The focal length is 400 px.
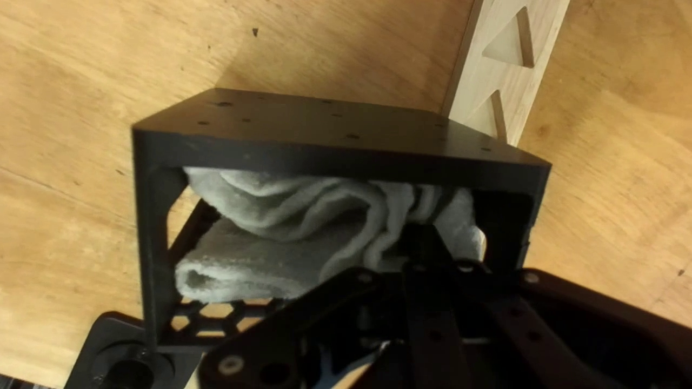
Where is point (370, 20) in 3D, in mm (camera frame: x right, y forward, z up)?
(13, 236, 105)

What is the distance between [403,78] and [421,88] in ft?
0.044

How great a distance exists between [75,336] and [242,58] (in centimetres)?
22.7

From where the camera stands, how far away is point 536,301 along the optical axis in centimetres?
11.3

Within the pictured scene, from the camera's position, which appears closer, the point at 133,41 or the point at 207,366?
the point at 207,366

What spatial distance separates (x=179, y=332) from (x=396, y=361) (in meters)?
0.093

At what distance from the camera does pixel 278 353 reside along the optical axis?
0.089 meters

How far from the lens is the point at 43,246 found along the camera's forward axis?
25.7 centimetres

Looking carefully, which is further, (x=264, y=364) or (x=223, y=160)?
(x=223, y=160)

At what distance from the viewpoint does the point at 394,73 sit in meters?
0.248

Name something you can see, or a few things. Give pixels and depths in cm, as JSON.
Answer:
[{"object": "white towel", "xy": [286, 216], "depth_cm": 16.4}]

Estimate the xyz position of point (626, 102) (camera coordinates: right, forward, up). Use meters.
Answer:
(0.193, 0.275, 0.065)

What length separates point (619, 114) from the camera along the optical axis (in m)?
0.278

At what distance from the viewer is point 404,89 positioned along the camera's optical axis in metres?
0.252

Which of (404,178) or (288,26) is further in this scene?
(288,26)

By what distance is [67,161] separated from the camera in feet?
0.790

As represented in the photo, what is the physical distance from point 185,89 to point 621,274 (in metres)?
0.358

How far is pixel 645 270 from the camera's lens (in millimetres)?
329
